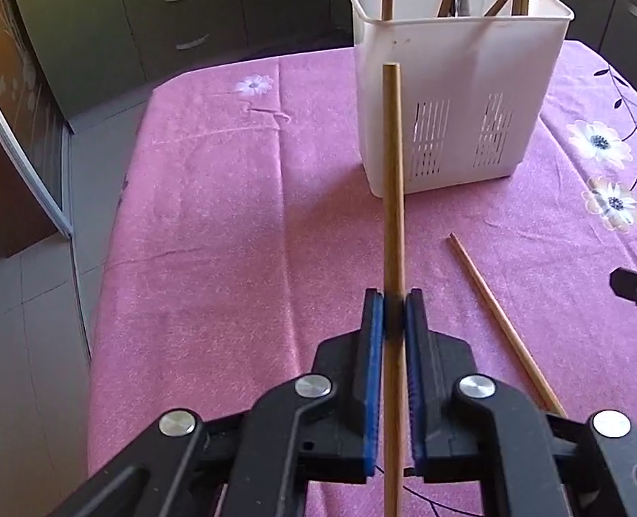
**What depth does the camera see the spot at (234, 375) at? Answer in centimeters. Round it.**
27

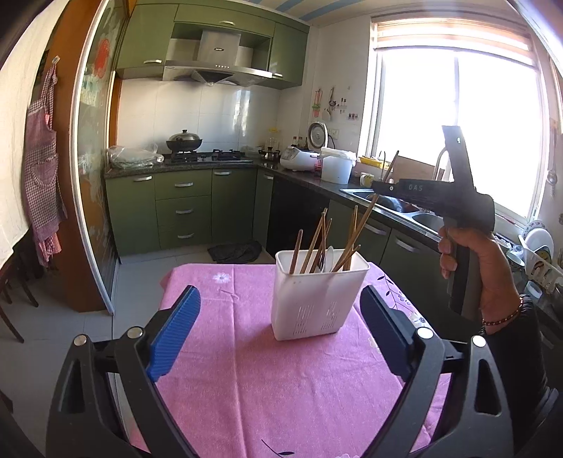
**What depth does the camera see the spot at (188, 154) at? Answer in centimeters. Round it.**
171

